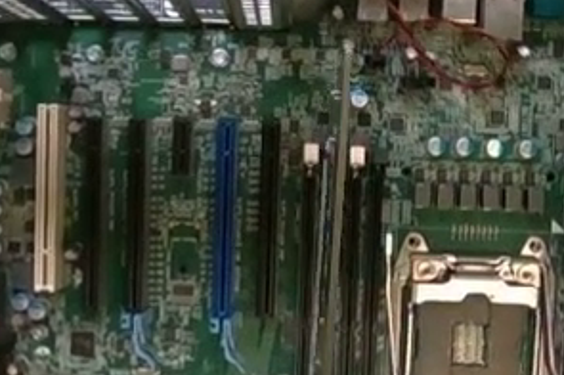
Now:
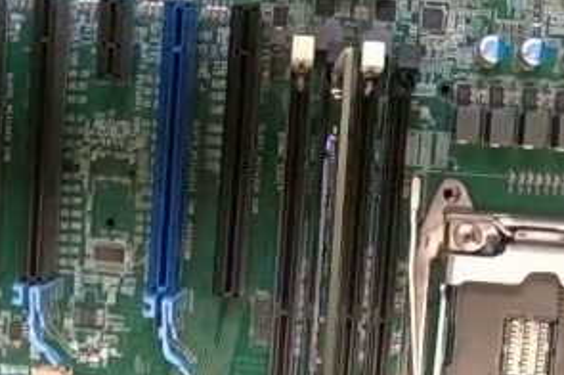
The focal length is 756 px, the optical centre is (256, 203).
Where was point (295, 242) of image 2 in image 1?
[310, 278]
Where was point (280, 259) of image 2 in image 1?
[300, 290]
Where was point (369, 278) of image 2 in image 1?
[361, 301]
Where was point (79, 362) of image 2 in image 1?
[164, 365]
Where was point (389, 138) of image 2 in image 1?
[370, 206]
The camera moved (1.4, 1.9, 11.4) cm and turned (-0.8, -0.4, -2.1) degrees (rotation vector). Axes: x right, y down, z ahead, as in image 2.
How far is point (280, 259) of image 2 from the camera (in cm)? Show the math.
Match in image 1: (300, 290)
Lens distortion: small
Without the rotation = (300, 290) rotated by (0.8, 0.4, 2.1) degrees = (302, 281)
Parallax in x = 302 - 280 = 22 px
Pixels from centre = 302 - 256 = 46 px
Depth = (focal length × move right - pixels from centre × move ahead) / parallax = (756 × 1.4 - 46 × 11.4) / 22 = (1058.4 - 524.4) / 22 = 534 / 22 = 24.3 cm
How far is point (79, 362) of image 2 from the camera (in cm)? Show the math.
Match in image 1: (164, 365)
Lens distortion: small
Without the rotation = (164, 365) rotated by (0.8, 0.4, 2.1) degrees = (164, 350)
Parallax in x = 164 - 79 = 85 px
Pixels from centre = 164 - 256 = -92 px
Depth = (focal length × move right - pixels from centre × move ahead) / parallax = (756 × 1.4 - (-92) × 11.4) / 85 = (1058.4 - (-1048.8)) / 85 = 2107.2 / 85 = 24.8 cm
